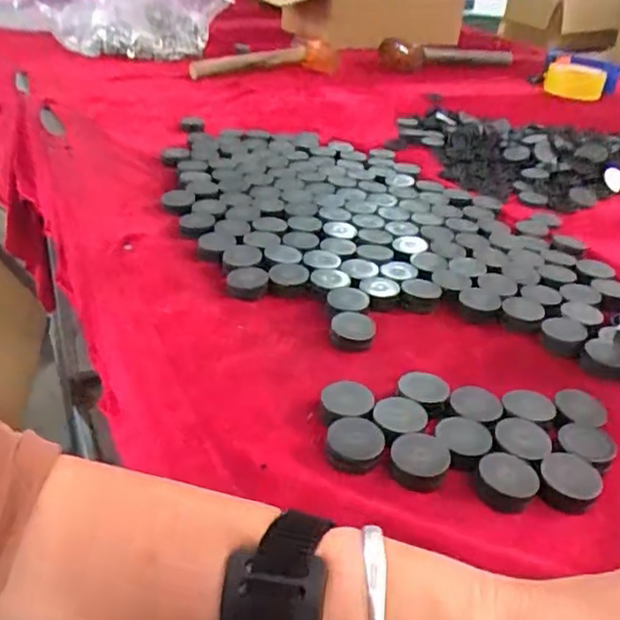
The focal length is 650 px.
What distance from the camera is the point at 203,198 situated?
26.54 inches

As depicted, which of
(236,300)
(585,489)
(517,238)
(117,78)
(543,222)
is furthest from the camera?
(117,78)

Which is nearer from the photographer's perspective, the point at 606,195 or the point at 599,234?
the point at 599,234

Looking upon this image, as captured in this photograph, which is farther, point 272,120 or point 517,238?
point 272,120

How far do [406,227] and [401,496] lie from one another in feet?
1.112

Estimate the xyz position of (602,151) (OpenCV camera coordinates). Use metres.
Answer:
(0.407, -0.220, 0.907)

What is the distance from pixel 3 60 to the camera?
1.188m

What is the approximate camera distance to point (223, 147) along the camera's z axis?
2.688ft

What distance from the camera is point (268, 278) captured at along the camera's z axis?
0.543 meters

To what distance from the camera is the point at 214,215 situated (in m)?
0.636

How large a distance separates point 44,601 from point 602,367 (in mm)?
394

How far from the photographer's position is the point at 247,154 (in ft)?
2.640

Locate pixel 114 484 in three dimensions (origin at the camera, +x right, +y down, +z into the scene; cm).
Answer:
(-7.8, 6.9, 25.9)

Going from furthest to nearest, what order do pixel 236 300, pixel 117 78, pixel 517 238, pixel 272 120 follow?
pixel 117 78 > pixel 272 120 > pixel 517 238 > pixel 236 300

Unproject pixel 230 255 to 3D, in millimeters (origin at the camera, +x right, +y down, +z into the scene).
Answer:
(-69, -47, 570)

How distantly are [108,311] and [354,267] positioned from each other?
0.219 m

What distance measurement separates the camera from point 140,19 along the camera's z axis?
1.222 metres

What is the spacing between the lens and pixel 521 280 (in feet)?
1.868

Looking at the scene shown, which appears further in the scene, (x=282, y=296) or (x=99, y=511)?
(x=282, y=296)

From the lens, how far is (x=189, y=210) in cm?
64.4

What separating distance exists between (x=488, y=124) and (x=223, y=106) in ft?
1.383

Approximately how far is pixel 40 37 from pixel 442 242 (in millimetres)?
1133

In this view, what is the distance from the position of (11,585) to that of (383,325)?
1.043ft
